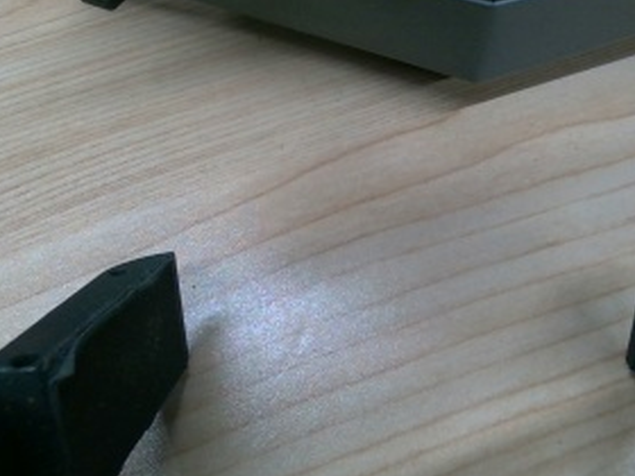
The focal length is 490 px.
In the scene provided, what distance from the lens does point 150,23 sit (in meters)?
0.20

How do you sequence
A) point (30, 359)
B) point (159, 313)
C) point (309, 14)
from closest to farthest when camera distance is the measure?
point (30, 359)
point (159, 313)
point (309, 14)

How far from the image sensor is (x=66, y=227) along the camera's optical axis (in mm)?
159

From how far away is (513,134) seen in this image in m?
0.16

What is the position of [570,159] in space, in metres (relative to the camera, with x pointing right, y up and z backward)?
(0.083, 0.026, -0.156)

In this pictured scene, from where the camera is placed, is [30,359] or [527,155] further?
[527,155]

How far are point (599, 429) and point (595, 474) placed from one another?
11 mm

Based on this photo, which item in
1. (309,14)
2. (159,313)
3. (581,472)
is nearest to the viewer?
(159,313)

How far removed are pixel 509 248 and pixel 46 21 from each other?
7.88 inches

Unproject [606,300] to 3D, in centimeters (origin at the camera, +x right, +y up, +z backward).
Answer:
(8.2, -1.8, -13.3)

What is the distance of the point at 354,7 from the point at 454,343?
0.356 feet

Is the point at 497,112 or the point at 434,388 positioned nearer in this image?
the point at 434,388

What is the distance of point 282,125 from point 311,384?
0.09 m

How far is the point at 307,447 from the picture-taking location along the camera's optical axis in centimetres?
12.2

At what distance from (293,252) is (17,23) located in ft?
0.52

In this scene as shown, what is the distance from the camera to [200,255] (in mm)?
150

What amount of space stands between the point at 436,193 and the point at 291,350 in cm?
6.6

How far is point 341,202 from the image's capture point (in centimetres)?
15.5

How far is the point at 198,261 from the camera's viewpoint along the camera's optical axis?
14.9 cm

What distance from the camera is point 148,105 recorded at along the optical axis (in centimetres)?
18.2

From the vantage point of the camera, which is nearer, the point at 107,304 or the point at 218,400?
the point at 107,304

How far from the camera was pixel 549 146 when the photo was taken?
159 millimetres

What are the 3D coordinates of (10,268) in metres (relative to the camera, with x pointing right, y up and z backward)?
(-0.091, -0.009, -0.153)
